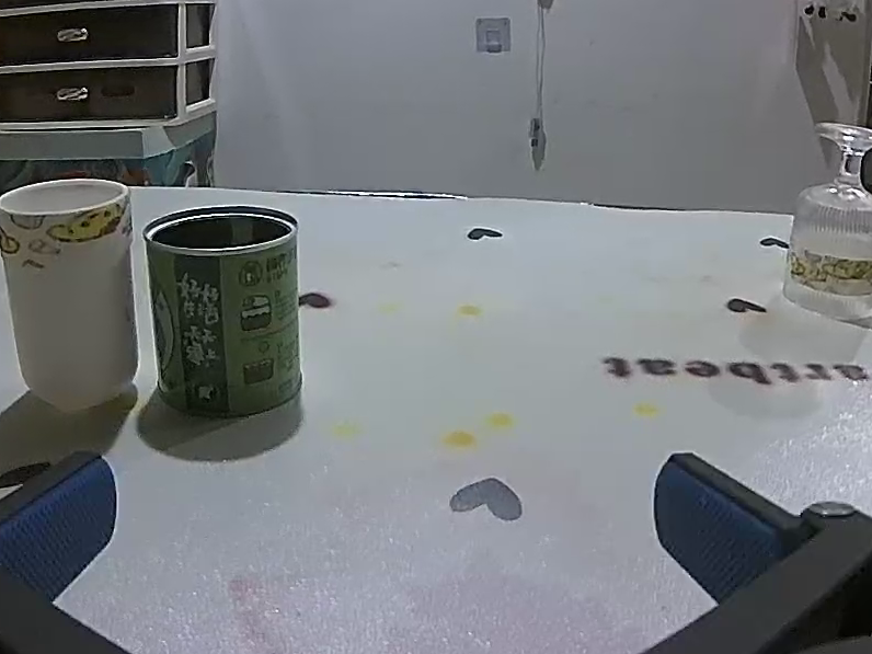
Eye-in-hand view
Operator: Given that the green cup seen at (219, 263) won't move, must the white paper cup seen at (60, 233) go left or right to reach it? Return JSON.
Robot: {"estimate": "right"}
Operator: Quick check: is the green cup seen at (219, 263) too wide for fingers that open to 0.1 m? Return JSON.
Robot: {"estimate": false}
